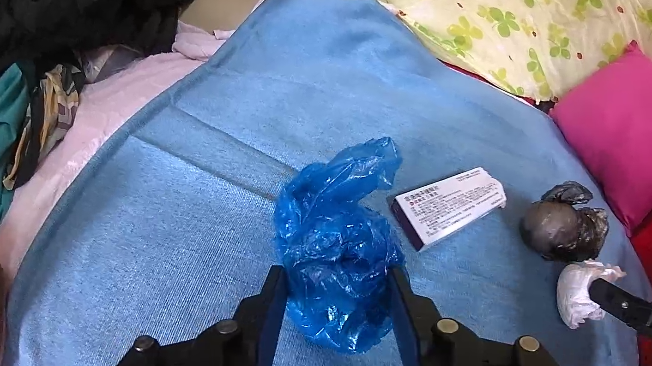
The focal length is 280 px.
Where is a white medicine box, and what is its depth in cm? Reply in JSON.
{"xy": [449, 207], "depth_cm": 21.4}
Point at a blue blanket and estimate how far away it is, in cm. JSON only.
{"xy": [172, 253], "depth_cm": 15.7}
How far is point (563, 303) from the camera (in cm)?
16.5
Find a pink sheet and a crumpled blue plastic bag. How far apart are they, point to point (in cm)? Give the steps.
Pink sheet: pixel (103, 115), depth ≈ 23.2 cm
Crumpled blue plastic bag: pixel (339, 249), depth ≈ 11.8 cm
Offset in the image plane ≈ 28.8 cm
Depth offset = 23.2 - 11.8 = 11.4 cm
Straight-line distance = √(offset in the image plane² + depth offset²) = √(28.8² + 11.4²) = 31.0 cm
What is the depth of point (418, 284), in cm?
18.1
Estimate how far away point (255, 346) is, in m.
0.071
